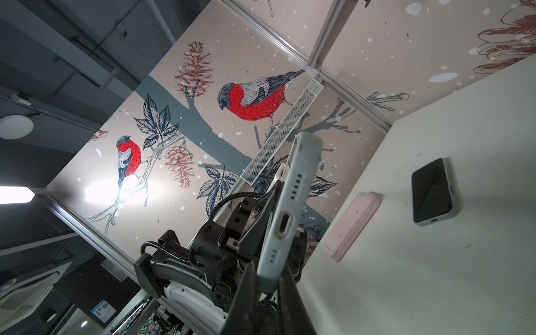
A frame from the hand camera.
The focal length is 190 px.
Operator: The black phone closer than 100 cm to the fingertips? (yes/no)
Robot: Yes
